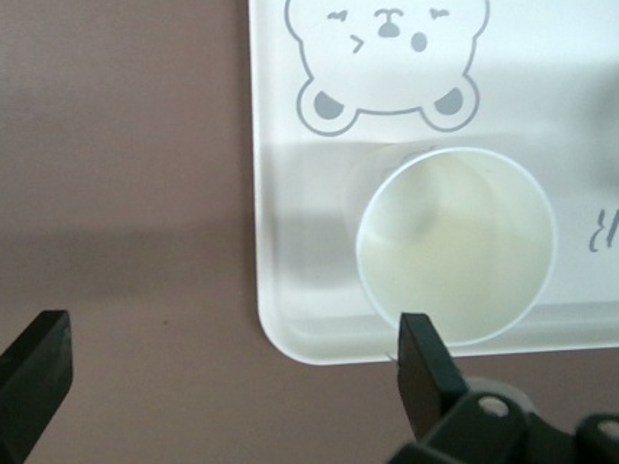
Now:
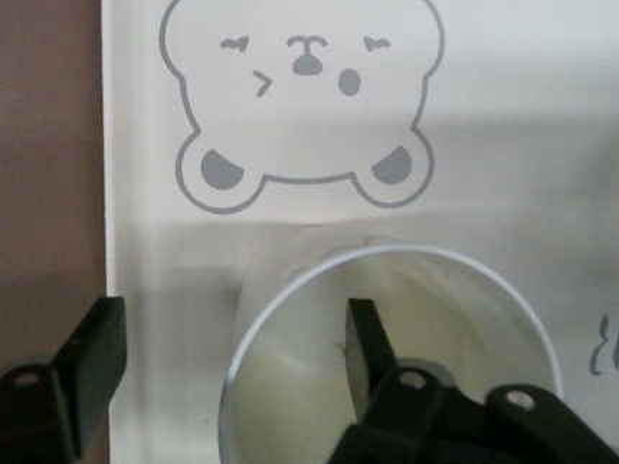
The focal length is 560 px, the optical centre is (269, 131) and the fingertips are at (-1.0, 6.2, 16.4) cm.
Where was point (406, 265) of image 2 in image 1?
[459, 171]
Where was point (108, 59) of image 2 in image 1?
[254, 31]
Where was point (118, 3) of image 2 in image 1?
out of view
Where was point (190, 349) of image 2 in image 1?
[307, 229]
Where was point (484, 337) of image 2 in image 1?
[512, 220]
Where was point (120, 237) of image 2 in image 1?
[262, 153]
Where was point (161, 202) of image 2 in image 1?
[287, 128]
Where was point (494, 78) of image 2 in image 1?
[526, 37]
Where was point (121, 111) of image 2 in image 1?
[262, 67]
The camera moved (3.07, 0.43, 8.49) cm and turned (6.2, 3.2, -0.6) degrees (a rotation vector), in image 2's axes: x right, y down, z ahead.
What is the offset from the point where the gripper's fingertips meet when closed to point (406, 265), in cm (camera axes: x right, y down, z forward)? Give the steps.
Same point in image 1: (459, 171)
Lens distortion: small
Without the rotation = (459, 171) rotated by (-6.2, -3.2, 0.6) degrees = (426, 233)
Shift in y = 233 - 265 = -32 px
Pixels from centre = 233 - 131 = 102 px
Depth = (focal length · move down - pixels from centre · move ahead) / shift = (560 · 0.43 - 102 · 8.49) / (-32) = (240.8 - 865.98) / (-32) = -625.18 / (-32) = 19.5 cm
Right of the camera = (x - centre x) · depth / focal length = (406 - 269) · 19.5 / 560 = 4.8 cm
Down from the camera = (y - centre y) · depth / focal length = (265 - 131) · 19.5 / 560 = 4.7 cm
Offset = (right, down, depth) - fingertips = (4.8, 4.7, 19.5) - (-1.0, 6.2, 16.4) = (5.8, -1.5, 3.1) cm
Between the fingers? no
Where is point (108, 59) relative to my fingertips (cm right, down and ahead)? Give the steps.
Same point in image 1: (254, 31)
Lens distortion: small
Without the rotation = (254, 31) rotated by (-6.2, -3.2, 0.6) degrees = (224, 92)
Shift in x = 224 - 108 = 116 px
Pixels from centre = 224 - 269 = -45 px
Depth = (focal length · move right - pixels from centre · move ahead) / shift = (560 · 3.07 - (-45) · 8.49) / 116 = (1719.2 - (-382.05)) / 116 = 2101.25 / 116 = 18.1 cm
Right of the camera = (x - centre x) · depth / focal length = (108 - 269) · 18.1 / 560 = -5.2 cm
Down from the camera = (y - centre y) · depth / focal length = (59 - 131) · 18.1 / 560 = -2.3 cm
Offset = (right, down, depth) - fingertips = (-5.2, -2.3, 18.1) - (-1.0, 6.2, 16.4) = (-4.2, -8.5, 1.7) cm
Between the fingers? no
